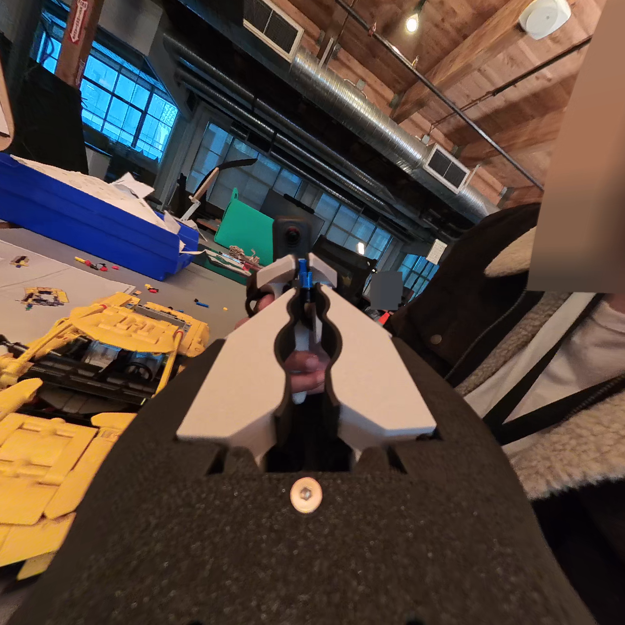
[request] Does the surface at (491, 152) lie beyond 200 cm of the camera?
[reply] Yes.
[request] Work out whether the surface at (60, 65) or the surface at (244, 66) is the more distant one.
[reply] The surface at (244, 66).
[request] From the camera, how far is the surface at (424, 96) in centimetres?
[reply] 305 cm.
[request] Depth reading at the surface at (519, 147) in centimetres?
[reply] 310 cm.
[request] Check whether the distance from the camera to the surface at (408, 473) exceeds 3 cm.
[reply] Yes.
